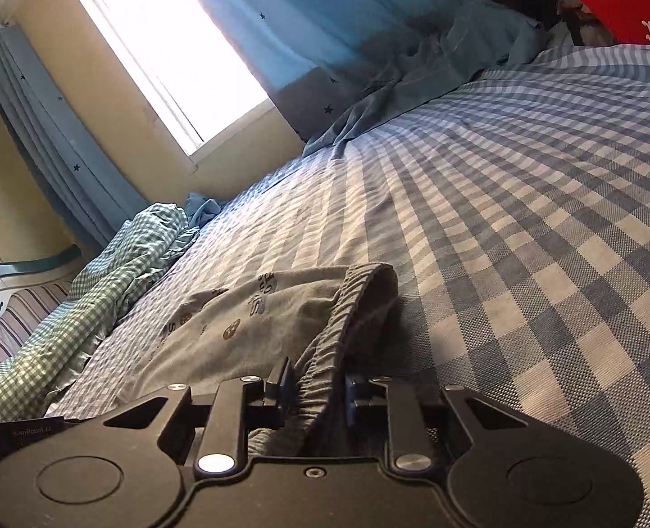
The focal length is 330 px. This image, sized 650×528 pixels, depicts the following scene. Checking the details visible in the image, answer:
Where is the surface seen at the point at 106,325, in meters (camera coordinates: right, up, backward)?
(-0.575, -0.153, -0.740)

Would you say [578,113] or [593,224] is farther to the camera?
[578,113]

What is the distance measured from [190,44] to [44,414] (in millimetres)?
1506

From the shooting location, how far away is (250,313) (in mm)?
220

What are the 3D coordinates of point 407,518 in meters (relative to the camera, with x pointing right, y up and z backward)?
(0.013, -0.039, -0.040)

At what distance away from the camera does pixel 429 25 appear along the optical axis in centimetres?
103.8

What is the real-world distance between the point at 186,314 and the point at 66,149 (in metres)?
1.551

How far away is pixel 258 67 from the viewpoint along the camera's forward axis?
117.4cm

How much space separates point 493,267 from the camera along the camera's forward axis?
172 millimetres

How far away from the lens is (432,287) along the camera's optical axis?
0.620ft

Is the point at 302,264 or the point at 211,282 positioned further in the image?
the point at 211,282

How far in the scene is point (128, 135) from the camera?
1338 mm

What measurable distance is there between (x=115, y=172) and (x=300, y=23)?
110.2cm

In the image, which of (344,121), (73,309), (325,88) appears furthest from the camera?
(325,88)

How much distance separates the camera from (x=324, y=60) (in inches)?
45.94

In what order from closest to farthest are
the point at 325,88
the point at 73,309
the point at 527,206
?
the point at 527,206 < the point at 73,309 < the point at 325,88

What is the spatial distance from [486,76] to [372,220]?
0.671 m

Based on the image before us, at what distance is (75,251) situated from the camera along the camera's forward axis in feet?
5.013

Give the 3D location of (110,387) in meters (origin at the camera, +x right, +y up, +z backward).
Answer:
(-0.309, -0.175, -0.390)

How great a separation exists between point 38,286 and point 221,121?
47.29 inches

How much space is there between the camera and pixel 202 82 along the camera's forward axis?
1.295 meters

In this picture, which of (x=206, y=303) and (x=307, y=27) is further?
(x=307, y=27)

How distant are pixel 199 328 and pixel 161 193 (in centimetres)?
143.8
